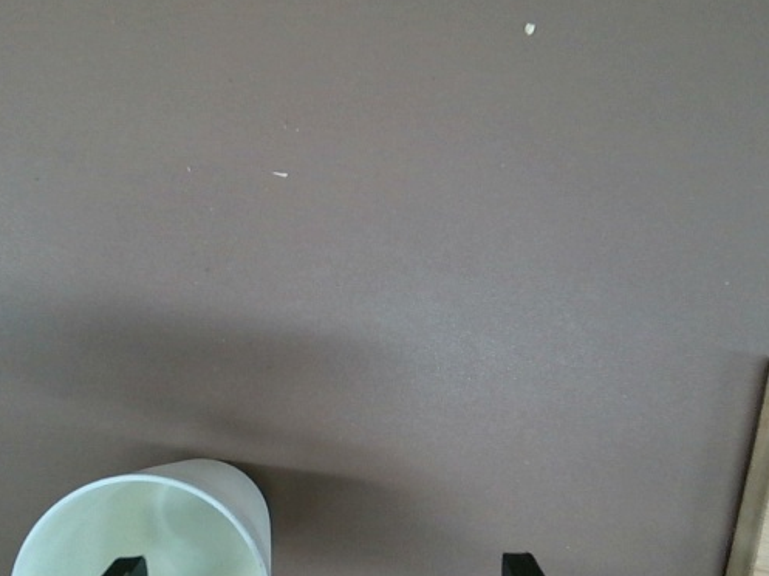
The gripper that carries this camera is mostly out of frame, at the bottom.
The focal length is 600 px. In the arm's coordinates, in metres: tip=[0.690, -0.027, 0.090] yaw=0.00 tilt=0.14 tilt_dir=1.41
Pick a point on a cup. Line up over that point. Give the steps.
Cup: at (191, 516)
Going straight down, the gripper lands at: (332, 489)
Gap right in the image: about -0.061 m
Gap up in the image: about -0.010 m
Image right, in the arm's axes = (cos(yaw), sin(yaw)) = (cos(0.00), sin(0.00)) = (1.000, 0.000)
Image up, in the arm's axes = (-sin(yaw), cos(yaw)) = (0.000, 1.000)
Move = gap right * image right + gap up * image up = -0.061 * (1.000, 0.000) + (-0.010) * (0.000, 1.000) = (-0.061, -0.010) m
New position = tip + move = (0.690, -0.027) + (-0.061, -0.010) = (0.629, -0.037) m
Length of the move = sqrt((-0.061)^2 + (-0.010)^2) = 0.062 m
Already lined up (within 0.02 m)? 0.062 >= 0.02, so no
